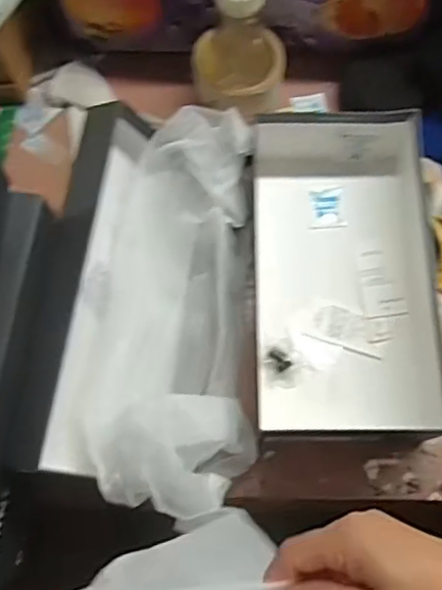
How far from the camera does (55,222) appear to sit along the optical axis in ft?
1.736

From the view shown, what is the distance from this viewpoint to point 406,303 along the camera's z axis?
2.084 feet

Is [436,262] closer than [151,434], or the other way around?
[151,434]

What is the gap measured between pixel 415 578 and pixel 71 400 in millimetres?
306

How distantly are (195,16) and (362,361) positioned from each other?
37.8cm

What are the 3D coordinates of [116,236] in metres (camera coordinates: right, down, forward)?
(-0.092, -0.052, 0.574)

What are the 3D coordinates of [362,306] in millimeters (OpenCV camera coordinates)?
(139, 11, 643)

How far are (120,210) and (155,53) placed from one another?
248 mm

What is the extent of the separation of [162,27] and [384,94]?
0.799 ft

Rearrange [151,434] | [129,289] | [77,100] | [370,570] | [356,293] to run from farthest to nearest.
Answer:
[77,100] > [356,293] > [129,289] > [151,434] > [370,570]

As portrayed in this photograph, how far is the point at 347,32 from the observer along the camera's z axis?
66.5 centimetres

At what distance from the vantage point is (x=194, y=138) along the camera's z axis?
1.963 ft

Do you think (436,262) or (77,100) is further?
(77,100)

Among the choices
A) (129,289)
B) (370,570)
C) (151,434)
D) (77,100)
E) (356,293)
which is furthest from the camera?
(77,100)

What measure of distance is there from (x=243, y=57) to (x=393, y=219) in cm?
22.0

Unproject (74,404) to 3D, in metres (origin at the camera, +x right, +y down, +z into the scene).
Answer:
(-0.121, 0.090, 0.545)

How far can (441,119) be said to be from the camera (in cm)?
67.5

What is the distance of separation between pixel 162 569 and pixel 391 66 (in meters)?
0.523

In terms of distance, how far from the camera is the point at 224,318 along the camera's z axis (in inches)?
23.58

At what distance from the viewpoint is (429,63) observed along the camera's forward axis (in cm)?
65.6

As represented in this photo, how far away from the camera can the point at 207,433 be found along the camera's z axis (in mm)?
539

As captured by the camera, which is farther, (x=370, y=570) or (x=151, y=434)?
(x=151, y=434)

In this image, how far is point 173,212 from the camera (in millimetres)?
605
